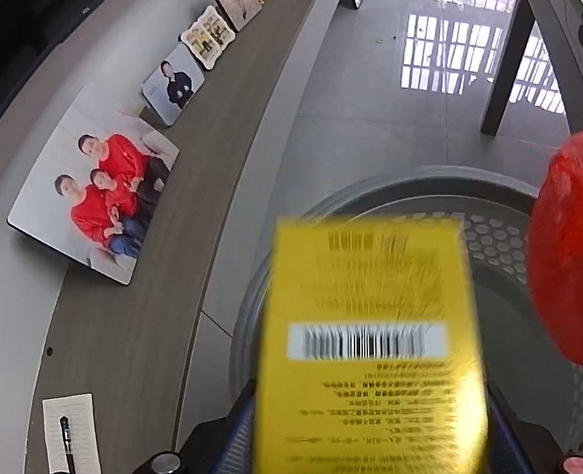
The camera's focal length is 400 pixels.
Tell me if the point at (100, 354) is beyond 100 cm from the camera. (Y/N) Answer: N
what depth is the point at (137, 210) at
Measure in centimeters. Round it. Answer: roughly 66 cm
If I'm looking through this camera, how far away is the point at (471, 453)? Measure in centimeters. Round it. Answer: roughly 8 cm
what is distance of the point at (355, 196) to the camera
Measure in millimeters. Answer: roughly 243 mm
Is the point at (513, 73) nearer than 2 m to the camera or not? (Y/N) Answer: Y
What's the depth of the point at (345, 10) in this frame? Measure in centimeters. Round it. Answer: roughly 166 cm
